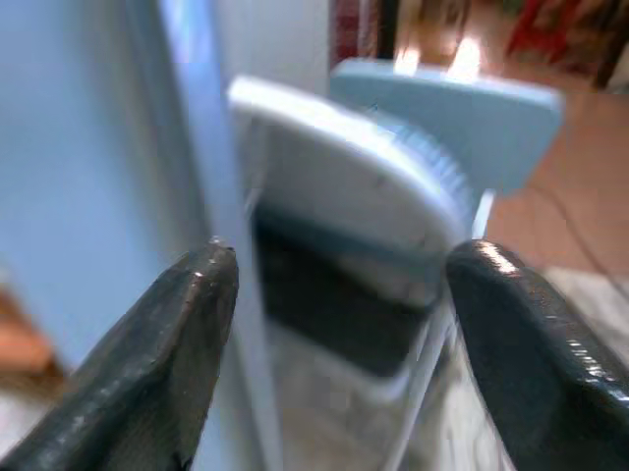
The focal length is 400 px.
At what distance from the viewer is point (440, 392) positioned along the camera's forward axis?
2.809ft

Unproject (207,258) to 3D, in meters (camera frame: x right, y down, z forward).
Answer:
(-0.023, 0.006, 0.085)

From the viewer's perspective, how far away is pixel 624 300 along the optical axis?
98.6cm

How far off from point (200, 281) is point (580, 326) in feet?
0.216

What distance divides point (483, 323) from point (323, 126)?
22.9 centimetres

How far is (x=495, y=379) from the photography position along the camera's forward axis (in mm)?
78

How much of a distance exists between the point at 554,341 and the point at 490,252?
28mm

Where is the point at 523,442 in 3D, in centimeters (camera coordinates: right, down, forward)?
(3.7, 3.8, 7.1)

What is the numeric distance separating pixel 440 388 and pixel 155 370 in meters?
0.916

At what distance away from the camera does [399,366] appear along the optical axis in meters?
0.479

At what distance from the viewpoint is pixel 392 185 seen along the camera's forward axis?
30.8 centimetres

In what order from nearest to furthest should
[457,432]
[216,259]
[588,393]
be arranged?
[588,393]
[216,259]
[457,432]

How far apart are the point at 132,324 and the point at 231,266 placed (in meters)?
0.030

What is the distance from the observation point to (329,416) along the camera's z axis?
848 millimetres

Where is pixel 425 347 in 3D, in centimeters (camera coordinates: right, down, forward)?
(13.2, 14.0, 47.8)

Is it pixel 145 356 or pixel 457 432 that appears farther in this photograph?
pixel 457 432

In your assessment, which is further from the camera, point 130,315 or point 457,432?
point 457,432

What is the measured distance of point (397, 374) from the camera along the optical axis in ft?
1.557

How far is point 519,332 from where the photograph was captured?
0.228 ft

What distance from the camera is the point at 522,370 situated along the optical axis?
0.069 m

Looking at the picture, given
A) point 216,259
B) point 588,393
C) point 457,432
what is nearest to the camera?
point 588,393

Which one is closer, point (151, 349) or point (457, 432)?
point (151, 349)
